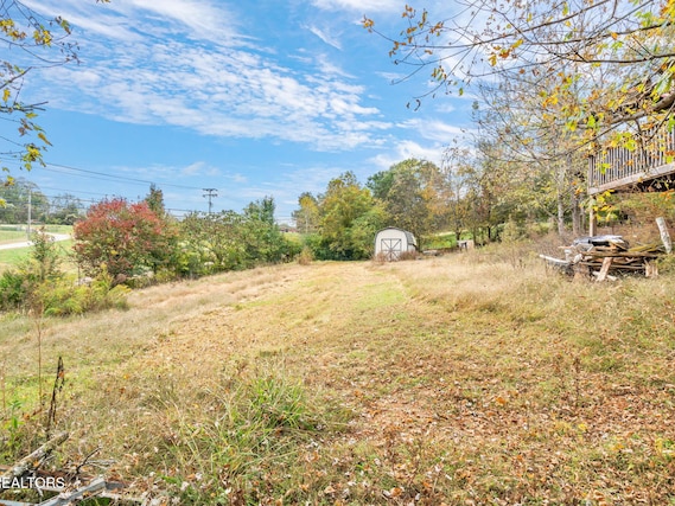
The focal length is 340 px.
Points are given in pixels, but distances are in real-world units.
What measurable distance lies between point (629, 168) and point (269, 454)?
34.4 ft

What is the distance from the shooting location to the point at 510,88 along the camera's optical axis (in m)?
5.99

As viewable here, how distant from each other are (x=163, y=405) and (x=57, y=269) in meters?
10.1

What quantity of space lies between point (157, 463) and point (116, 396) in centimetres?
147

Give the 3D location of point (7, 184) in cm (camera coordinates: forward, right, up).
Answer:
(321, -311, 65)

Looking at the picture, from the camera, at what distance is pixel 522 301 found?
20.3 feet

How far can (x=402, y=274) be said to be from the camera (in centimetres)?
1375

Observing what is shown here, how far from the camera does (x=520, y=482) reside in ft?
7.49

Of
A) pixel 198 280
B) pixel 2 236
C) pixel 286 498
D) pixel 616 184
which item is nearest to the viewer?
pixel 286 498

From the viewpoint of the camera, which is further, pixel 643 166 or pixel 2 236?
pixel 2 236

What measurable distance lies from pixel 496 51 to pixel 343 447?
377 cm

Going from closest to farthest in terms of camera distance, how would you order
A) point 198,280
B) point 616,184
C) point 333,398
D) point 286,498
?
1. point 286,498
2. point 333,398
3. point 616,184
4. point 198,280

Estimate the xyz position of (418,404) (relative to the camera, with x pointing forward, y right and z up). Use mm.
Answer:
(3587, 849, -1600)

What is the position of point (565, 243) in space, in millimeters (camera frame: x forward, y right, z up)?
(11053, 7381, 305)

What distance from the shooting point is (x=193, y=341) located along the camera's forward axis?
6.19 metres

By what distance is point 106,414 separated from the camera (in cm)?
310

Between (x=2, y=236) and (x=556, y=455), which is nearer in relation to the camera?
(x=556, y=455)

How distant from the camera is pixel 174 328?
7383mm

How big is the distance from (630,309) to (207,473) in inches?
229

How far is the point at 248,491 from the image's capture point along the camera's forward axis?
2196 millimetres

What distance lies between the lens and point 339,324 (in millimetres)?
6679

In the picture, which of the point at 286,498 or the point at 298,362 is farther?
the point at 298,362

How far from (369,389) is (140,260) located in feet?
46.2
